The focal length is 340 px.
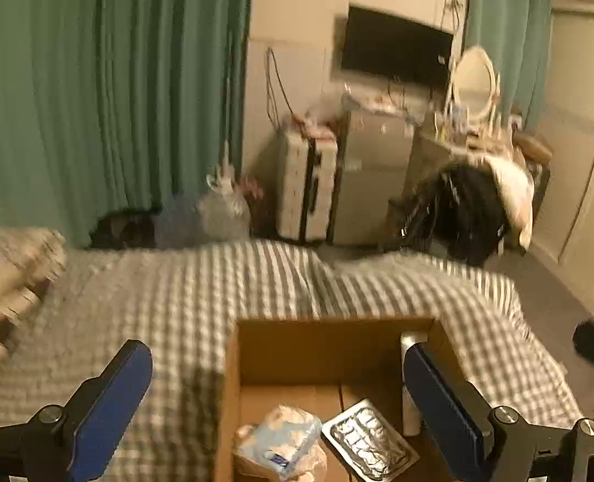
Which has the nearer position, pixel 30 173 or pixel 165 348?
pixel 165 348

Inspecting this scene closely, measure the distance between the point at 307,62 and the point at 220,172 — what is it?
2.884 feet

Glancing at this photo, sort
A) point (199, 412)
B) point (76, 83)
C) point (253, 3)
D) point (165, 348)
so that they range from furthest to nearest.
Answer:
point (253, 3), point (76, 83), point (165, 348), point (199, 412)

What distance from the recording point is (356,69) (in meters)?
1.818

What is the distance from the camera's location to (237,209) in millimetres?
1557

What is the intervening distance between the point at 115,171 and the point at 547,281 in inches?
118.60

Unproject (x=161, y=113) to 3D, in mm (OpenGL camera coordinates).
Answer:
(-815, 789, -1848)

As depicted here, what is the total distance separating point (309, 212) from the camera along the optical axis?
1820mm

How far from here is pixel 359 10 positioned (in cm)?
161.5

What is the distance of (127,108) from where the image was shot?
1.791 metres

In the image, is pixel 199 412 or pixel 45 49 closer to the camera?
pixel 199 412

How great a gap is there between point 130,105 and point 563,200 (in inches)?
117.76

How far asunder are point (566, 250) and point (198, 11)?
9.473 feet

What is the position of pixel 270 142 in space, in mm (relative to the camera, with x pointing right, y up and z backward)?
(-162, 611, -2029)

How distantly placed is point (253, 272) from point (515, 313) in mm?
530

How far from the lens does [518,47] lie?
174.2 cm

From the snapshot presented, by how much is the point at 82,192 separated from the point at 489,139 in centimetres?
253.3

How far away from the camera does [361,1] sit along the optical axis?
64.40 inches

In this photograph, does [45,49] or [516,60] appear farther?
[516,60]

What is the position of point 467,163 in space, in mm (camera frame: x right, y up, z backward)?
(650, 297, -1148)

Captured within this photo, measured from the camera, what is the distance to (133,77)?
169.9cm

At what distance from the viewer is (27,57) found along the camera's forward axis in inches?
33.62

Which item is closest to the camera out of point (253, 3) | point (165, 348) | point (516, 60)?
point (165, 348)
